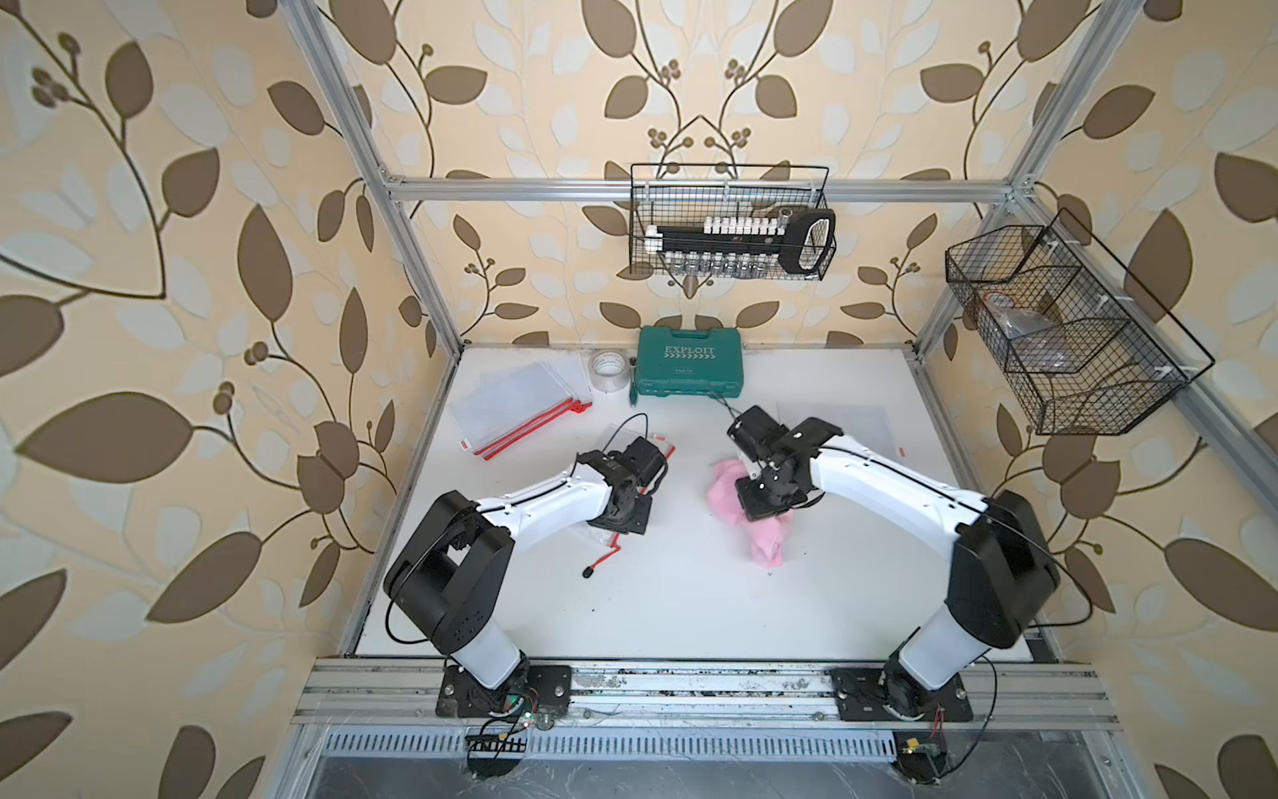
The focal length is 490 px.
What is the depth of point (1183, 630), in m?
0.64
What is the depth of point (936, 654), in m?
0.59
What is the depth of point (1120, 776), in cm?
69.3
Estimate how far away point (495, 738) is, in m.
0.74
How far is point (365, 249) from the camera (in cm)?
92.0
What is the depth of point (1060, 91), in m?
0.80
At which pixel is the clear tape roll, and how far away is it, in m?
(609, 371), 1.178 m
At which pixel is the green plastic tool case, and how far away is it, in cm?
(671, 362), 113.5 cm
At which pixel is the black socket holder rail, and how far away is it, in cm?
(716, 246), 85.7 cm
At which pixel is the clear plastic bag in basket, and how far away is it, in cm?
(1038, 343), 71.3 cm
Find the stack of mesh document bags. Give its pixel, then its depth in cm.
(492, 419), 108.7 cm
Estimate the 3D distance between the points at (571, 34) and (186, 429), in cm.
75.8
